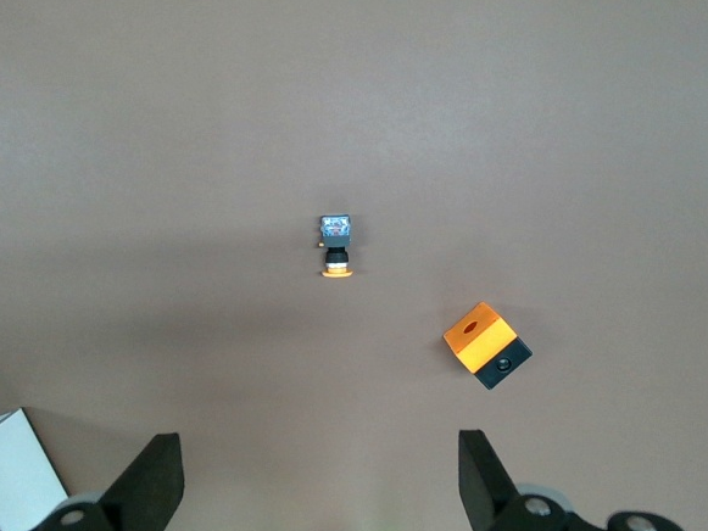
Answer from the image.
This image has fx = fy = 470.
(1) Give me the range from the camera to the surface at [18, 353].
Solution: 62.5 centimeters
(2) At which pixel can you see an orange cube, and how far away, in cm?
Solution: [485, 344], 56.6 centimeters
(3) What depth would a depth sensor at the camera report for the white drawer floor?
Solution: Not visible
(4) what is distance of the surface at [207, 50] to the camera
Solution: 56.2 centimeters
